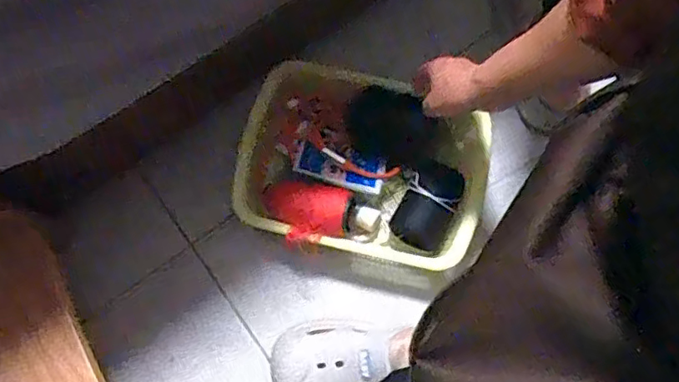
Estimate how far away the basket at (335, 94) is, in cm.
72.7
